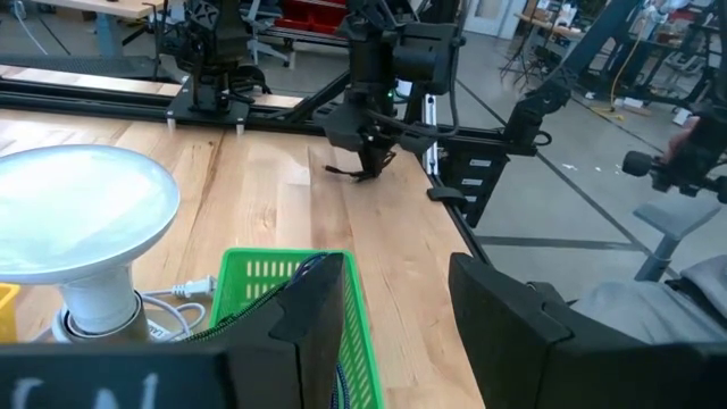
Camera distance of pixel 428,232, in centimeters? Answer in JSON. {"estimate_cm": 49.3}
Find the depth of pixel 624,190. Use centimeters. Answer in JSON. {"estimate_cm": 286.1}
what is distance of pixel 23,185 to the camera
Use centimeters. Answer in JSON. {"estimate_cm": 17.1}
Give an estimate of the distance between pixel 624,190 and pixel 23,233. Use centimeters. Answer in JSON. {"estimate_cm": 347.1}
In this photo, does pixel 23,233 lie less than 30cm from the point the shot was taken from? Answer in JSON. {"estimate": true}
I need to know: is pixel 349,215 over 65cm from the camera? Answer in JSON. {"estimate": false}
